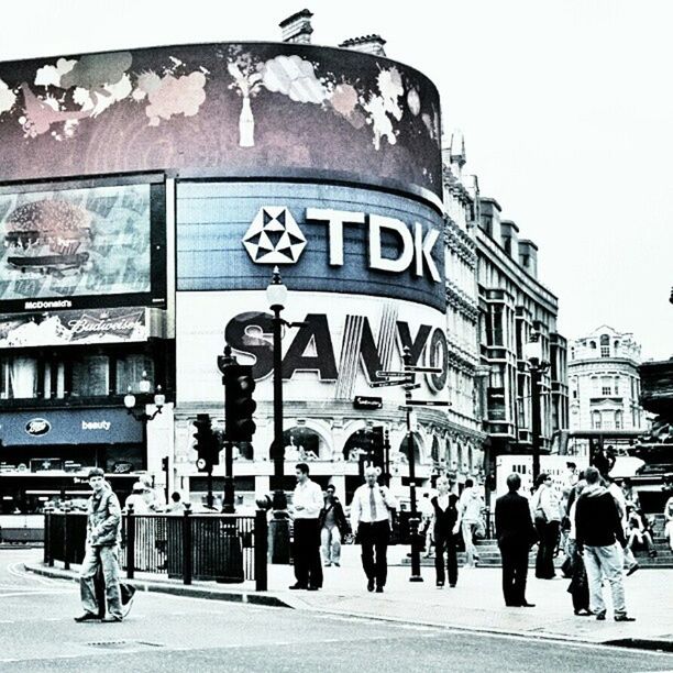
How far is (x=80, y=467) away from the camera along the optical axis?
256 feet

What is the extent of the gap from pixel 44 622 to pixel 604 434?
41075 millimetres

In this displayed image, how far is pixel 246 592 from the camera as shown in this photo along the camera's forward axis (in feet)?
74.4

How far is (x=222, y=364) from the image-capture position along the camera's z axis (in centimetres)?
2888

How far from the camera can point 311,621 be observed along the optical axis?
61.9 feet

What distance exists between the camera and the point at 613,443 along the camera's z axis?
7012cm

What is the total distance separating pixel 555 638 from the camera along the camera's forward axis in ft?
55.4

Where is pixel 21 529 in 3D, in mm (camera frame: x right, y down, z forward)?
(-12397, 7594, 59688)

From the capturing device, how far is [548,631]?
17.3 m

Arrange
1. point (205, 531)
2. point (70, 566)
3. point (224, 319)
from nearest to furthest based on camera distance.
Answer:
point (205, 531)
point (70, 566)
point (224, 319)

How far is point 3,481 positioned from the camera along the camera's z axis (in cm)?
7594

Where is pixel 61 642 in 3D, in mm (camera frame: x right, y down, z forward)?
(-2890, 3213, 15914)

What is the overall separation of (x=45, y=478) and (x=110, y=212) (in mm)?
14814

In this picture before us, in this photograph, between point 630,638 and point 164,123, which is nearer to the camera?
point 630,638

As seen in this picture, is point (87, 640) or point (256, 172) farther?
point (256, 172)

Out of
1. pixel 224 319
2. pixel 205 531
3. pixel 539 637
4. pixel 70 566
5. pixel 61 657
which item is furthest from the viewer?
pixel 224 319

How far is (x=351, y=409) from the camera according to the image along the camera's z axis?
79.6 m

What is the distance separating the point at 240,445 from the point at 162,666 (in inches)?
2432

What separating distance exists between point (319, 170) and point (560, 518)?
54316 mm

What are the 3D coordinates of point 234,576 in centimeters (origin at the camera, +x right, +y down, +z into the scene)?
(-162, 384, 2422)

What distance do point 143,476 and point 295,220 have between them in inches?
613

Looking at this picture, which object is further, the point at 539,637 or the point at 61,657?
the point at 539,637

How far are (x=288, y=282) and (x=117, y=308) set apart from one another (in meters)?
9.09
